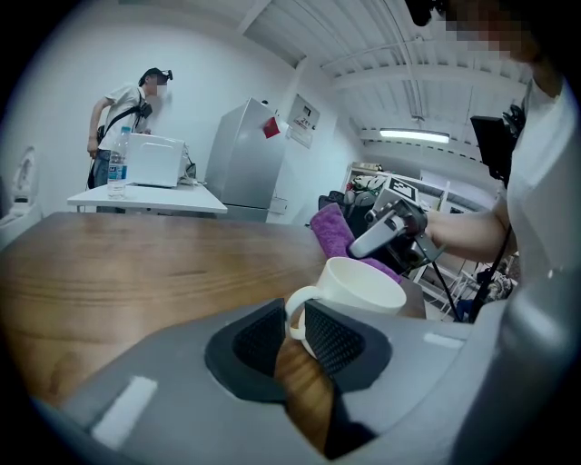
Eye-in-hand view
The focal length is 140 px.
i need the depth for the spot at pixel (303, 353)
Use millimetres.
118 mm.
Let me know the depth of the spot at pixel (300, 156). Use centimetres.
179 cm or so.
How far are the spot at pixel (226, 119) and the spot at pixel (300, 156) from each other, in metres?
Approximately 1.08 m.
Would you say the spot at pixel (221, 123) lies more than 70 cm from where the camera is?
yes
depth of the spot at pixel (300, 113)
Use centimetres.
It's about 148 cm away.
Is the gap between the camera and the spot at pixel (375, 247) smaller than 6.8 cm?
no
